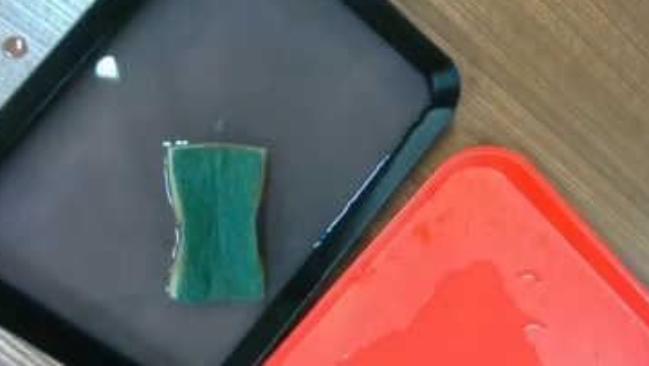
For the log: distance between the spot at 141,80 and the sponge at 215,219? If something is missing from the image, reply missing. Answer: About 9.2 centimetres.
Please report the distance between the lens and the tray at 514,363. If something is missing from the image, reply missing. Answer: About 41.0 centimetres.
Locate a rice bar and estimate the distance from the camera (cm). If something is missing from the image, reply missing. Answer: missing
